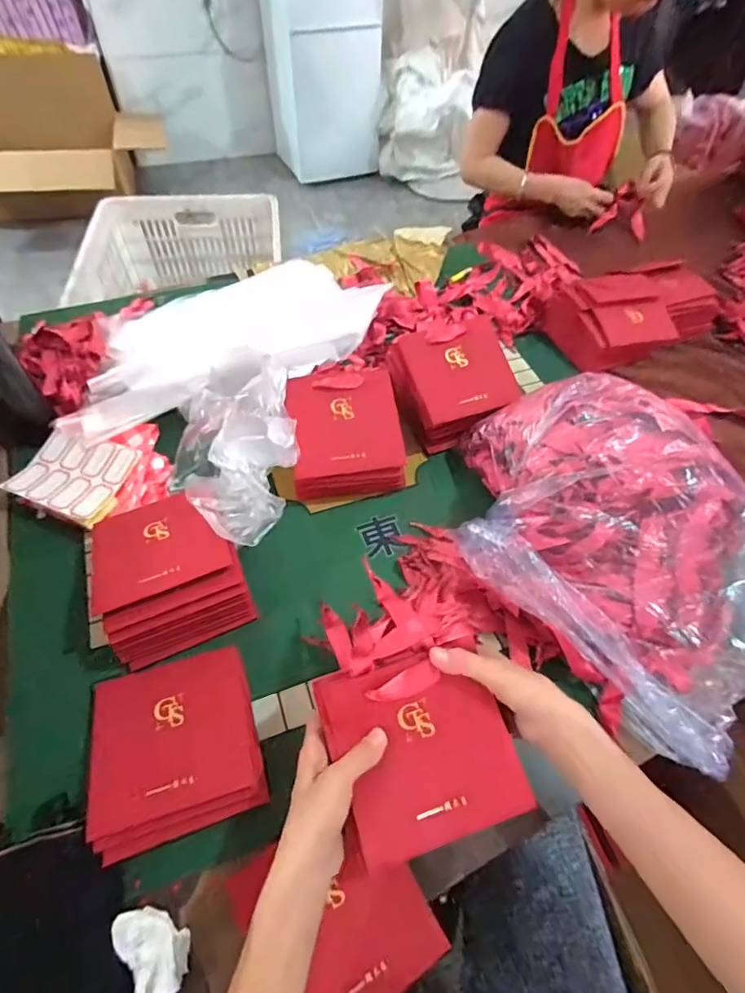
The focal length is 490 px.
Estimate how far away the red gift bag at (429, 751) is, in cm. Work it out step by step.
Endpoints: (396, 660), (457, 840)
Physical size ≈ 15.7 cm
Size in pixels = sqrt((457 - 396)^2 + (840 - 660)^2) = 190 px
Depth = focal length * physical size / size in pixels = 490 * 15.7 / 190 = 40.5 cm
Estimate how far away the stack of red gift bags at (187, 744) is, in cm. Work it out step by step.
Endpoints: (86, 805), (262, 756)
Physical size ≈ 17.4 cm
Size in pixels = sqrt((262 - 86)^2 + (805 - 756)^2) = 183 px
Depth = focal length * physical size / size in pixels = 490 * 17.4 / 183 = 46.6 cm
